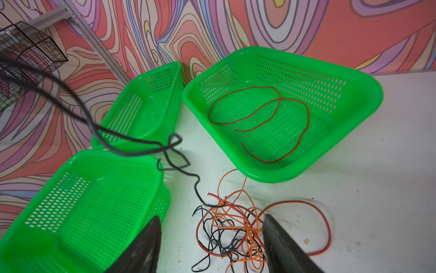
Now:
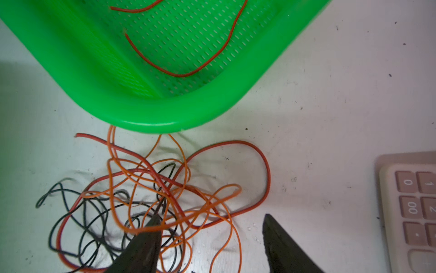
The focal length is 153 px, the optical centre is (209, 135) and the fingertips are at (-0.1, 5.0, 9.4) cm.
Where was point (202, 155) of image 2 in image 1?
[278, 208]
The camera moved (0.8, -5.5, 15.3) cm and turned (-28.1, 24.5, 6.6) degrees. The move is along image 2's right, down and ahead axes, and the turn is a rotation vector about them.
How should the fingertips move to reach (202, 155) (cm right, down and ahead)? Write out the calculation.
Match in image 1: (278, 208)
Lens distortion: small, but non-square pixels can throw off triangulation
Estimated depth ≈ 16.8 cm
Right of the camera = (x - centre x) · depth / focal length = (202 - 209) · 16.8 / 153 = -0.8 cm
Down from the camera = (y - centre y) · depth / focal length = (155 - 135) · 16.8 / 153 = 2.2 cm
Offset = (right, down, depth) - fingertips = (-0.8, 2.2, 16.8) - (-0.1, 5.0, 9.4) = (-0.7, -2.8, 7.4) cm
Between the fingers? no
